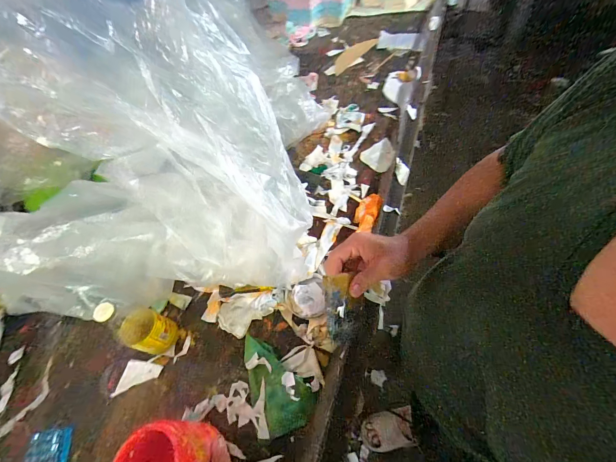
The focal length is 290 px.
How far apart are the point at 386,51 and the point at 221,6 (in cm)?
58.5

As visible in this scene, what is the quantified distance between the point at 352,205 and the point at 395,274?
1.013 ft

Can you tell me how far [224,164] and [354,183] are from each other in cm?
38.4

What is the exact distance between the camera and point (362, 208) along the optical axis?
2.195 ft

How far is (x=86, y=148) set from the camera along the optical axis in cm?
47.2

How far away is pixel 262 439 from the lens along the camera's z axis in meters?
0.458

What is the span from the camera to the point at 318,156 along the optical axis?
2.603 feet

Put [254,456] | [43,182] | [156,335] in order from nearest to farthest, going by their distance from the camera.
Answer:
[254,456]
[156,335]
[43,182]

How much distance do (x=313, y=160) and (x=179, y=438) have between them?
649 mm

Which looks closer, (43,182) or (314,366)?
(314,366)

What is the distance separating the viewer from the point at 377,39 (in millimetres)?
1118

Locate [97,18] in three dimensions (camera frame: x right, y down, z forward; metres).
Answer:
(-0.268, -0.271, 0.371)

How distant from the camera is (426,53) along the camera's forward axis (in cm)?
109.7

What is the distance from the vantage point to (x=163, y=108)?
15.77 inches

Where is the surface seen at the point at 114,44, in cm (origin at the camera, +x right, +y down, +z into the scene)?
(-24.9, -24.1, 37.6)

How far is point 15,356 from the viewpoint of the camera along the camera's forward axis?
0.612 meters

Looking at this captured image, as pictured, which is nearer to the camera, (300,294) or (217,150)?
(217,150)

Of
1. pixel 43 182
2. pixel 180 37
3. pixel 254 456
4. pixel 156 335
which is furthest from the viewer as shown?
pixel 43 182

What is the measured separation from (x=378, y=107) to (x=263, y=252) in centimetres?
61.0

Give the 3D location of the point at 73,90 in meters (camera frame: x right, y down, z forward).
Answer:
(-0.313, -0.187, 0.389)

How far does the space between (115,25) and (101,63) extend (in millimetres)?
51

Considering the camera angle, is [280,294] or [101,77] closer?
[101,77]

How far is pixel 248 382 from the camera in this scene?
0.507 metres
